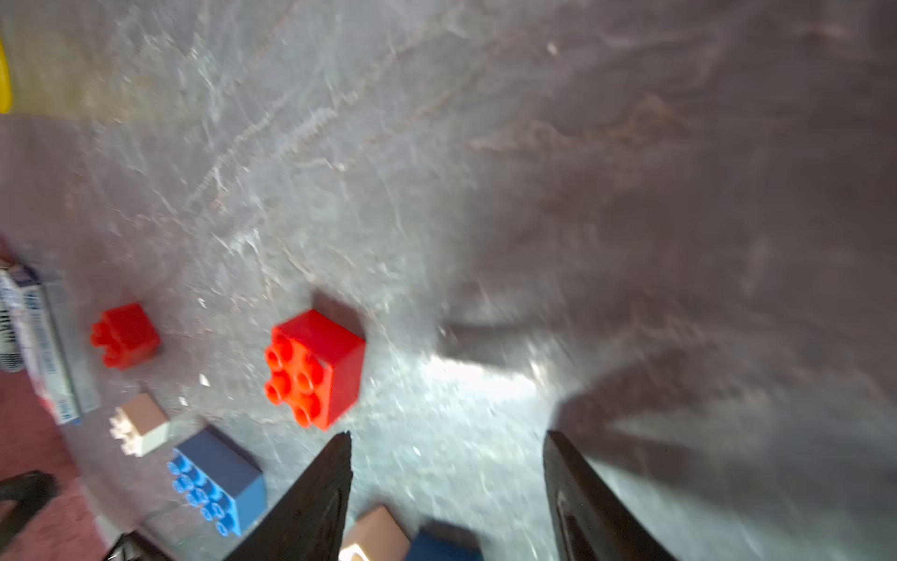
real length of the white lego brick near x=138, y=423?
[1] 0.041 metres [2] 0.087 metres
[1] 0.041 metres
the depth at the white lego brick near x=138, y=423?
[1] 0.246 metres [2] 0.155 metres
[1] 0.246 metres
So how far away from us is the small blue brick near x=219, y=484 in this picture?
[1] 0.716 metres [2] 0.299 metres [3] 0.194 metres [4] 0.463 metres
[3] 0.194 metres
